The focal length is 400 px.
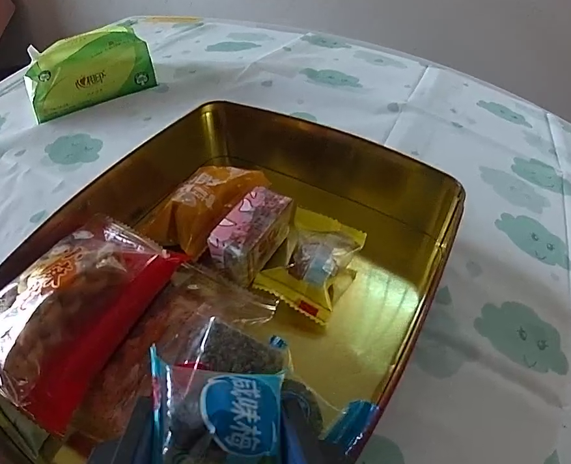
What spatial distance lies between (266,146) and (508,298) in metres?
0.184

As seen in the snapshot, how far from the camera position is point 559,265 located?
0.240 m

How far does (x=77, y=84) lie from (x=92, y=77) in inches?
0.64

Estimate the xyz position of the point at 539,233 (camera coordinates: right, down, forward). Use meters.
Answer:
(0.194, -0.008, 0.261)

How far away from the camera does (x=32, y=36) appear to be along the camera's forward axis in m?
1.727

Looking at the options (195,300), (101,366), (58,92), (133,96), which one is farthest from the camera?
(133,96)

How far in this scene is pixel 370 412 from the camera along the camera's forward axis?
5.38 inches

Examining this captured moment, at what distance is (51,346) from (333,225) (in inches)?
6.12

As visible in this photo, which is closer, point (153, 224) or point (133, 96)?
point (153, 224)

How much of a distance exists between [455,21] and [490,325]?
104.7cm

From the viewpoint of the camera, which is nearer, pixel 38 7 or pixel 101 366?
pixel 101 366

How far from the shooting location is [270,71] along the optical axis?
41.9 centimetres

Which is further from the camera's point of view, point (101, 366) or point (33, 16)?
point (33, 16)

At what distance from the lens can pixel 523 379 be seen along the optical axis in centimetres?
18.0

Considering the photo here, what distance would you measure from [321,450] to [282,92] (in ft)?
1.165

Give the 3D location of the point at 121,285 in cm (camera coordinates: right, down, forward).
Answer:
(-7.2, 2.2, 16.4)

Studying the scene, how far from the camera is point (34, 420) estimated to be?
0.127 meters

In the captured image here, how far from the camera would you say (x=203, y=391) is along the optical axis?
0.326 feet

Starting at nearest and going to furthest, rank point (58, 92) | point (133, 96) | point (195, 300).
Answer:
point (195, 300), point (58, 92), point (133, 96)

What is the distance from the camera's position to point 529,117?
0.405 m

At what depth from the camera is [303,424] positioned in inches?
3.73

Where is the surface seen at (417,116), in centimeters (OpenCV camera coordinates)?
(13.0, -11.4, 36.3)

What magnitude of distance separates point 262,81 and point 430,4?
85.6 cm
